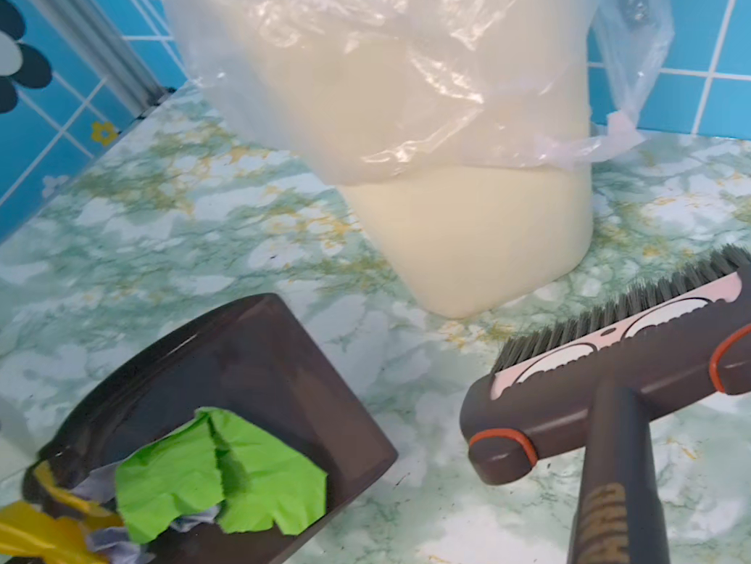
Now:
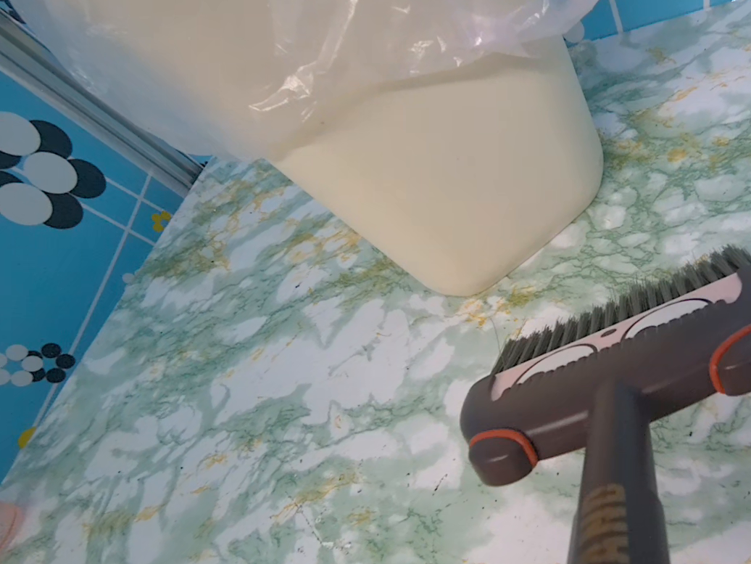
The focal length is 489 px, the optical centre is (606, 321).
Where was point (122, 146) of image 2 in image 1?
[81, 46]
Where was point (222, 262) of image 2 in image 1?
[185, 206]
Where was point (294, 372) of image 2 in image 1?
hidden
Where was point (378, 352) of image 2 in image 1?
[354, 345]
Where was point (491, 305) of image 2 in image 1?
[471, 333]
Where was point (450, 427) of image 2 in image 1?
[421, 430]
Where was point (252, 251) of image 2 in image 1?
[223, 205]
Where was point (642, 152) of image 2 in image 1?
[623, 239]
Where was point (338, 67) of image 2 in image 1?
[438, 151]
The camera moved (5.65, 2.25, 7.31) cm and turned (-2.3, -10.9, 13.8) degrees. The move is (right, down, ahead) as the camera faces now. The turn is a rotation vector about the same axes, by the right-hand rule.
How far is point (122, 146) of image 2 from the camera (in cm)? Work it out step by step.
Match in image 1: (81, 46)
Lens distortion: small, but non-square pixels can throw off triangulation
Depth by eye ≈ 67.7 cm
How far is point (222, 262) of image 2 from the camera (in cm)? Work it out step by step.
Match in image 1: (185, 206)
Lens distortion: small
With the camera's turn undone = (185, 206) rotated by (2.3, 10.9, -13.8) degrees = (309, 283)
Disparity in x = 309 − 222 = 87 px
Pixels from centre = 309 − 606 = -297 px
Depth = (focal length × move right − pixels from centre × move ahead) ÷ disparity = (489 × 5.65 − (-297) × 7.31) ÷ 87 = (2762.85 − (-2171.07)) ÷ 87 = 4933.92 ÷ 87 = 56.7 cm
